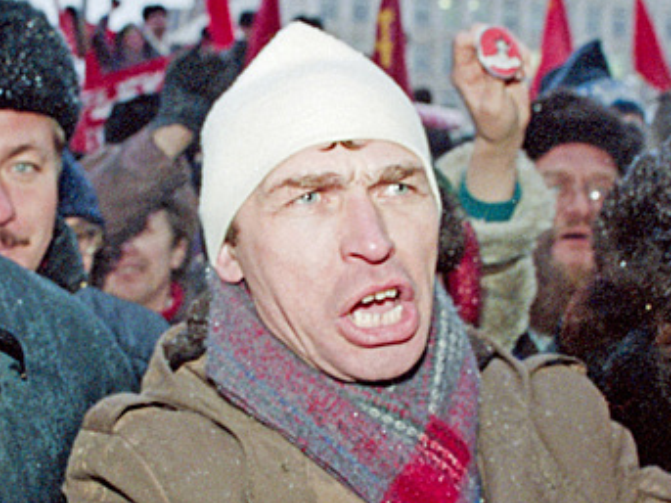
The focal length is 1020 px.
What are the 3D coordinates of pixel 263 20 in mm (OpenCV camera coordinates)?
(-404, -1261, 5679)

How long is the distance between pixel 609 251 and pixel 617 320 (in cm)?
18

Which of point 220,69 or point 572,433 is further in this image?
point 220,69

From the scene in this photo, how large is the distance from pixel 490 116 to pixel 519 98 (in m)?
0.11

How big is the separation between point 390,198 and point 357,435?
1.53ft

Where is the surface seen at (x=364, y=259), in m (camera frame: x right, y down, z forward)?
(0.05, 0.02, 1.84)

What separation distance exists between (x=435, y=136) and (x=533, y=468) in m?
4.25

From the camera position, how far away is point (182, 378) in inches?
71.4

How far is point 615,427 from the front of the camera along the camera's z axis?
203 centimetres

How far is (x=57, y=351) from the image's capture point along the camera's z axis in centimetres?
209

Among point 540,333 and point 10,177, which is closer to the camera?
point 10,177

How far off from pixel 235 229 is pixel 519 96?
1.50 metres

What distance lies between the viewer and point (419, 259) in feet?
6.34

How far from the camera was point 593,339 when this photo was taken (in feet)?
9.03

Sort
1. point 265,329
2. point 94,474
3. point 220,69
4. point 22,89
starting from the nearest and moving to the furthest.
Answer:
point 94,474
point 265,329
point 22,89
point 220,69

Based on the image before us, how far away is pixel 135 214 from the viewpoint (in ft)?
14.4

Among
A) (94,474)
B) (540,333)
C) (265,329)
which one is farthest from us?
(540,333)

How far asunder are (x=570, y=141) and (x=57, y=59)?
236cm

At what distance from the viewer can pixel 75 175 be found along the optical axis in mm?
3694

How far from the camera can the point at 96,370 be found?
2160 millimetres

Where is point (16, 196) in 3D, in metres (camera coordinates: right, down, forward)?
(-0.93, -0.16, 2.94)

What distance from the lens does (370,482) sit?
1.71 meters

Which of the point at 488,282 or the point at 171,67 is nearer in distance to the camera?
the point at 488,282
